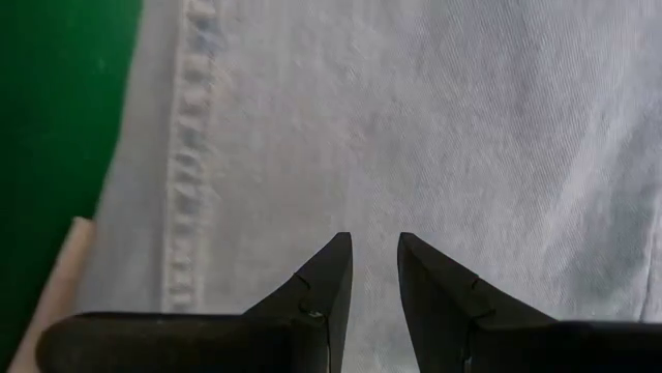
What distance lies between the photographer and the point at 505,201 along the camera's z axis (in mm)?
152

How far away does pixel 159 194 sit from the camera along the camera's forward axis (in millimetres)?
142

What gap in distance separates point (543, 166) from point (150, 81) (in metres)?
0.175

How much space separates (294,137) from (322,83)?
25 millimetres

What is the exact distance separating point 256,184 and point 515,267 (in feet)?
0.411

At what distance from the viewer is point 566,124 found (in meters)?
0.149

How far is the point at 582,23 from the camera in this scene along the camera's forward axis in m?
0.144

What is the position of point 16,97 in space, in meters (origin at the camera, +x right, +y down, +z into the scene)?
(-0.130, -0.037, 0.135)

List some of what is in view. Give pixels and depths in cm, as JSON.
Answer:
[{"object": "jeans", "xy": [465, 124], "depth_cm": 14.7}]

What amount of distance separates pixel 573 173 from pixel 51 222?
232 mm

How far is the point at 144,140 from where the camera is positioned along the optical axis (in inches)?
5.54

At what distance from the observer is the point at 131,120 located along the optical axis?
14.0 cm

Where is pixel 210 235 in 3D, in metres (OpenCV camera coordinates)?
(-0.054, 0.020, 0.146)

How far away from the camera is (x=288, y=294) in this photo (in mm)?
65

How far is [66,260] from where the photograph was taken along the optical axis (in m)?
0.141
